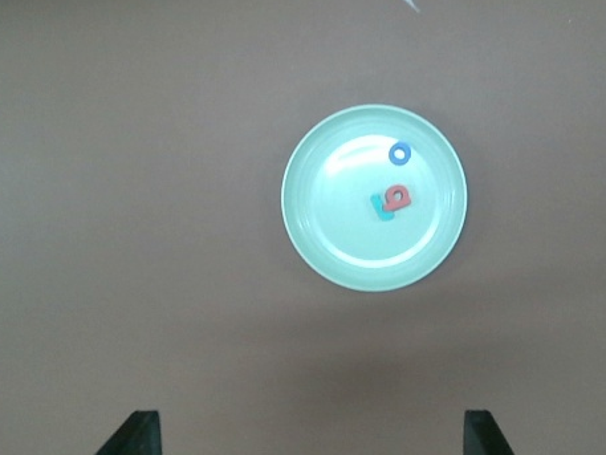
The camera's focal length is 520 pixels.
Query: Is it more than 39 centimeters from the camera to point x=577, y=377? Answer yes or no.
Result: yes
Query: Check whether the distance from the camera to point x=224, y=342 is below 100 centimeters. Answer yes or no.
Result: yes
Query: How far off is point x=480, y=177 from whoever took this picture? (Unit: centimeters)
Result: 54.8
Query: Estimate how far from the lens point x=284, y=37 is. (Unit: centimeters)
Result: 56.8
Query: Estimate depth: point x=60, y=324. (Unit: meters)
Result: 0.631
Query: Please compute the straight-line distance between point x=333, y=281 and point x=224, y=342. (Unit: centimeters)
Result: 14.6
